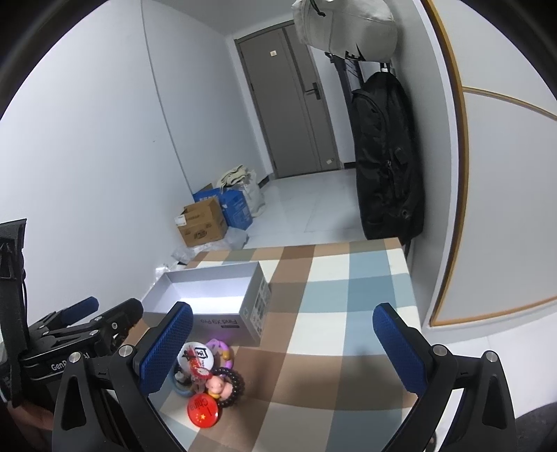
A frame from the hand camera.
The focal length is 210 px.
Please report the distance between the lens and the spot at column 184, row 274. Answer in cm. 32.3
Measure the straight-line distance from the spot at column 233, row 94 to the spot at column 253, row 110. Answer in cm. 36.0
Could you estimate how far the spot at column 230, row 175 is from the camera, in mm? 1503
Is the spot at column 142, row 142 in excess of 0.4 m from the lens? yes
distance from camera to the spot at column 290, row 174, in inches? 102.3
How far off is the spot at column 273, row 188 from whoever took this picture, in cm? 232.0
